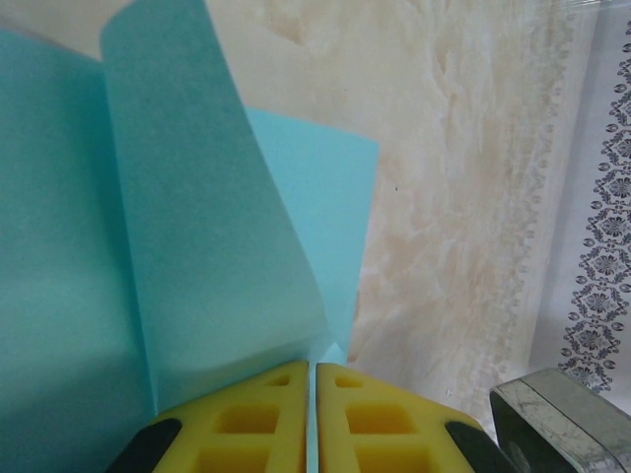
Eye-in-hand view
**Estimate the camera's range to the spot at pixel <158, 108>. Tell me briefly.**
It's about 0.052 meters away.

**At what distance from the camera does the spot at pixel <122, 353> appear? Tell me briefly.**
Estimated at 0.062 meters.

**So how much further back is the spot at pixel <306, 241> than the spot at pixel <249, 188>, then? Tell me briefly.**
About 0.027 meters.

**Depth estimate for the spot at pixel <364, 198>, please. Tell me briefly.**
I'd say 0.113 meters.

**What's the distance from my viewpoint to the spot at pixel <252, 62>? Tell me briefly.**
I'd estimate 0.074 meters.

